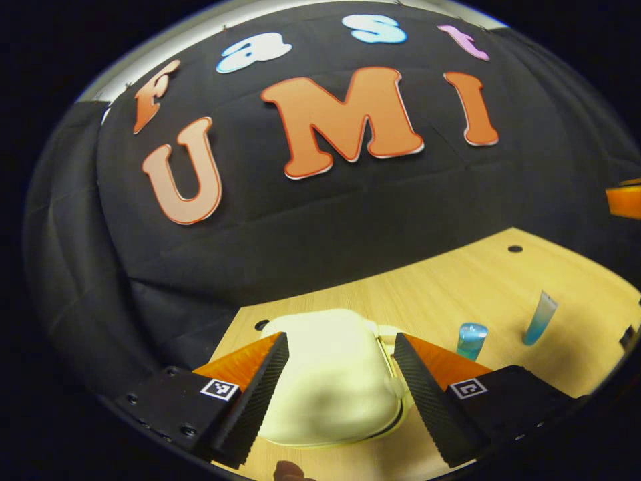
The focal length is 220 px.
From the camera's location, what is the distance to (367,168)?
19.19 inches

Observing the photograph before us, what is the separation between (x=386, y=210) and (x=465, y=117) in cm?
36.8

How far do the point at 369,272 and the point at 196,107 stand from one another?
2.442ft

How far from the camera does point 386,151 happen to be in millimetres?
462

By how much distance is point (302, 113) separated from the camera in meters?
0.419

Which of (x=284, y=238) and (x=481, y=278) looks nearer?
(x=481, y=278)

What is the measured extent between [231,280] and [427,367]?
651 mm

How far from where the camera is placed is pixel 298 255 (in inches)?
23.51

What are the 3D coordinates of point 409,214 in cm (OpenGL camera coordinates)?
(23.8, 8.0, -53.5)

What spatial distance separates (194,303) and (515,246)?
106.5 centimetres

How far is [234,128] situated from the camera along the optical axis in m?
0.433

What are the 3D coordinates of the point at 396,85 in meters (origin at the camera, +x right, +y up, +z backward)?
(0.177, 0.448, -0.377)

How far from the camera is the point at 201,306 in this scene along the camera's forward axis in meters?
0.673

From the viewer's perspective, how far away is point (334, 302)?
0.559m

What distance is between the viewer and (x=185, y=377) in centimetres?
6.7

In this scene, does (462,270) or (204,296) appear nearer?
(462,270)

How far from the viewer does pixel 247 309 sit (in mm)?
704

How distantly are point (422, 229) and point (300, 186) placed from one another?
0.357 meters

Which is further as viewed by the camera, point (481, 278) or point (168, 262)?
point (168, 262)

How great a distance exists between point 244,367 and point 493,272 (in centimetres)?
52.9

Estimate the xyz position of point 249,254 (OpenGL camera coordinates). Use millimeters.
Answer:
(-208, -46, -597)
